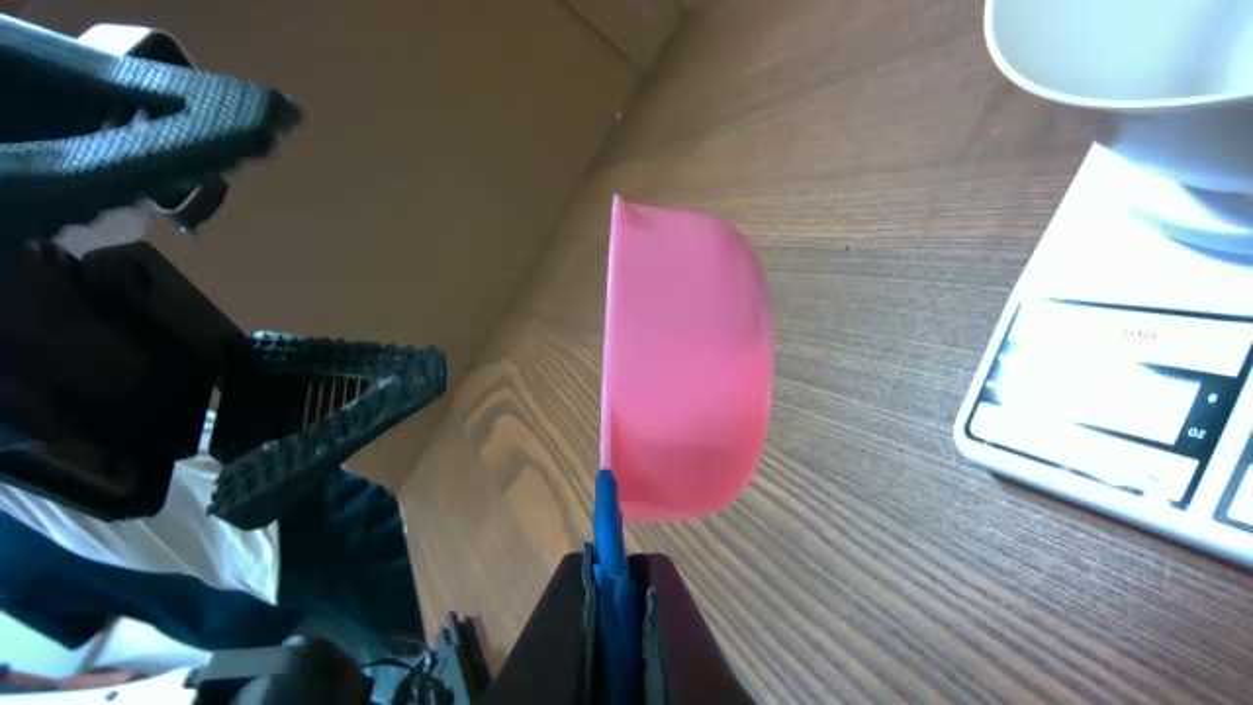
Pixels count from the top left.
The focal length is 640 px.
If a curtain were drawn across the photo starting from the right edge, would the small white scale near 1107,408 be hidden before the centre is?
yes
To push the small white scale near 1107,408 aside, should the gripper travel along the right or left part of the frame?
right
